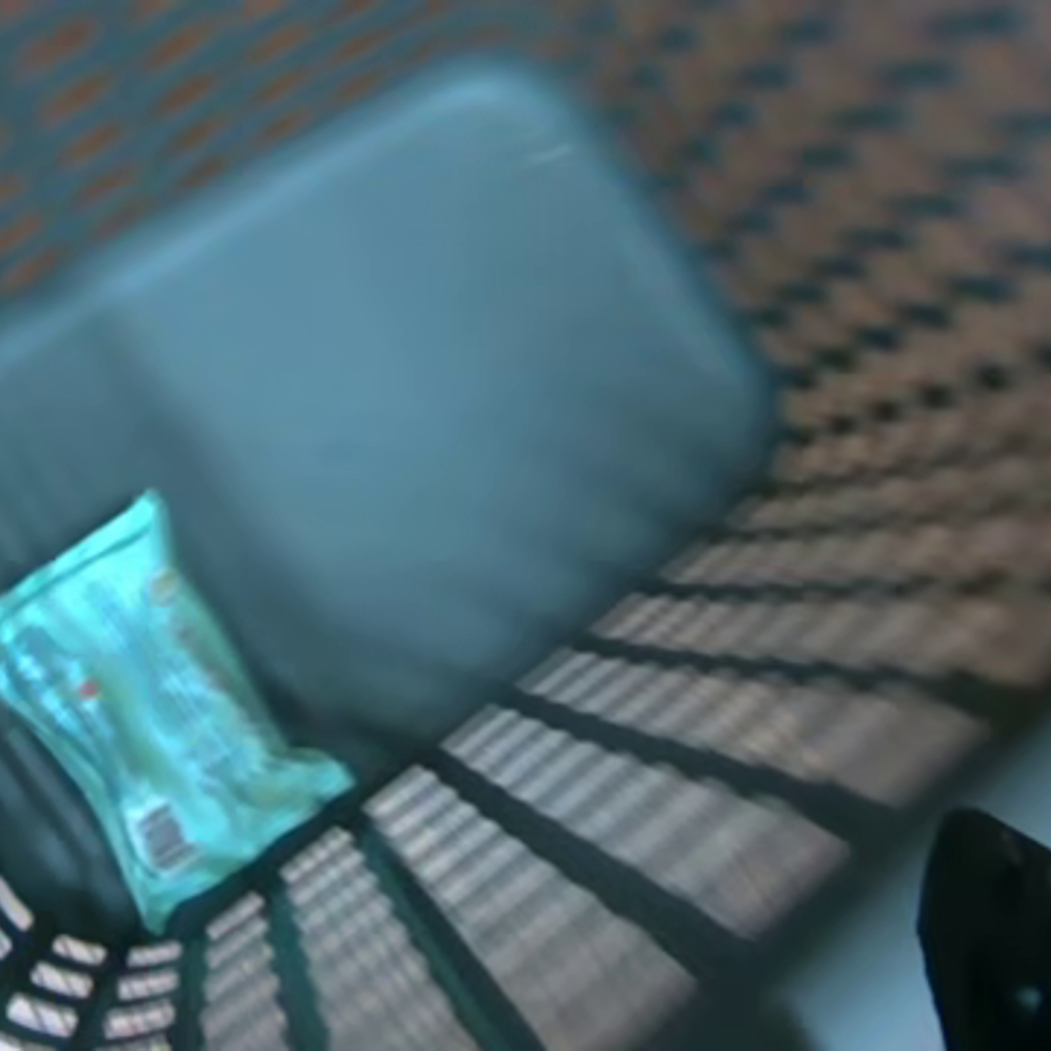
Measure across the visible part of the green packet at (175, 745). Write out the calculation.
Actual size: about 12.9 cm
Edge pixels: (48, 564), (255, 857)
Size in the image = sqrt((255 - 48)^2 + (857 - 564)^2) = 359 px
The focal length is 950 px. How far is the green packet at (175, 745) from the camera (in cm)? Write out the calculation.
Distance from the camera = focal length * actual size / size in the image = 950 * 12.9 / 359 = 34.1 cm
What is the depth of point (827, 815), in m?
0.174
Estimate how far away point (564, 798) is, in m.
0.248
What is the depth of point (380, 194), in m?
0.394
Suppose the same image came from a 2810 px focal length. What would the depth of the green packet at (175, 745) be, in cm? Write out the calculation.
Distance from the camera = focal length * actual size / size in the image = 2810 * 12.9 / 359 = 101.0 cm
